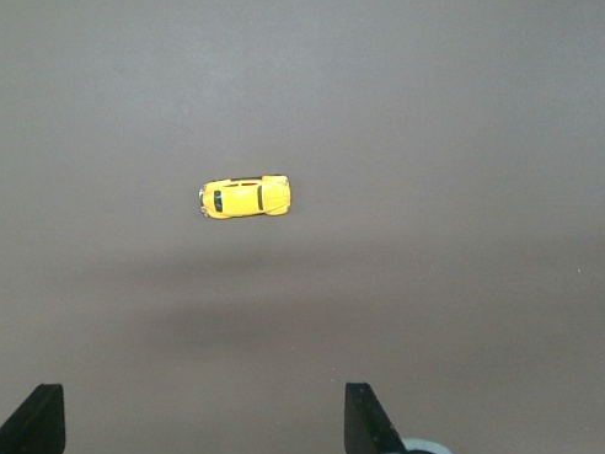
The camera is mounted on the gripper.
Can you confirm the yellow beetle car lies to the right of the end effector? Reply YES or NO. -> YES.
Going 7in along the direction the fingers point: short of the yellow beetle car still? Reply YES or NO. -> YES.
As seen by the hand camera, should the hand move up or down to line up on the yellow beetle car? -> up
